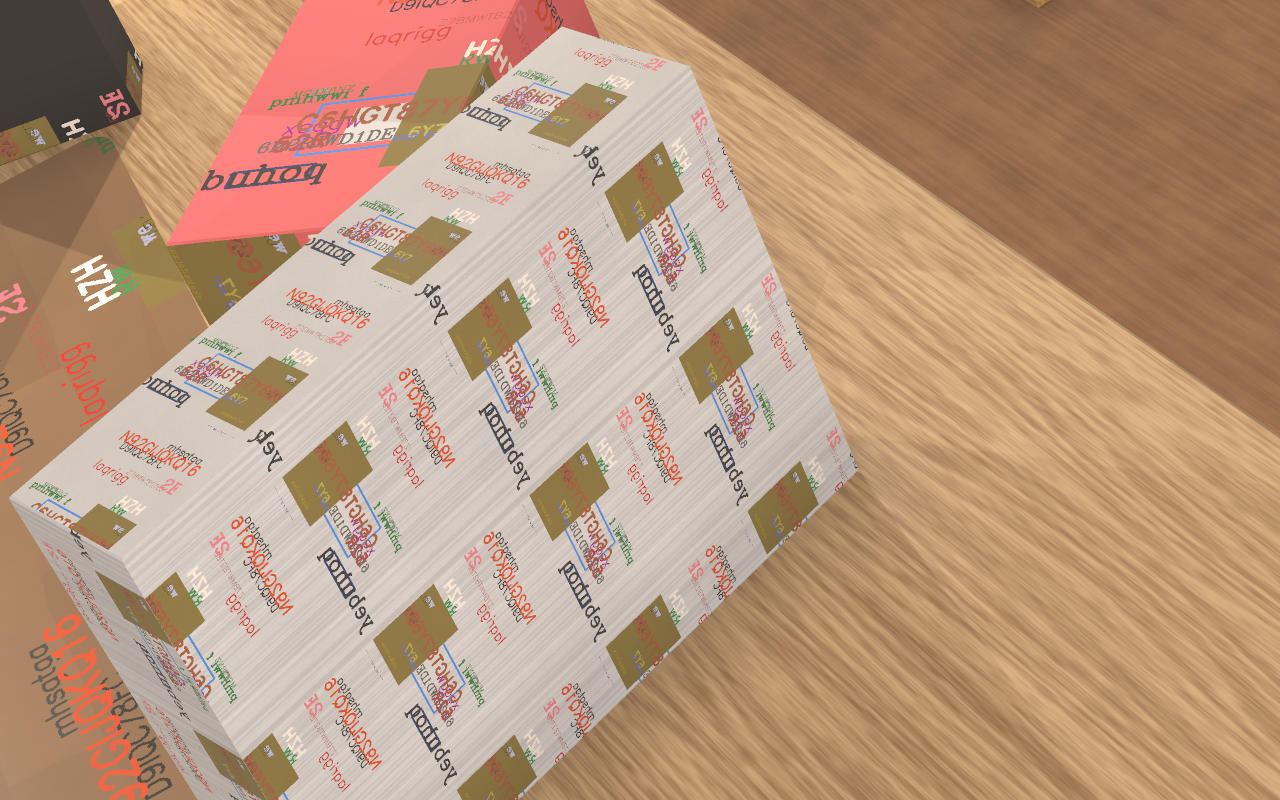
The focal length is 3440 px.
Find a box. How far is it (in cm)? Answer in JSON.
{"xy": [455, 455], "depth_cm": 98.3}
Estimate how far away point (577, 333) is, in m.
1.001
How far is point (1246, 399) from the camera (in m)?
2.390
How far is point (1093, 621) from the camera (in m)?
1.011
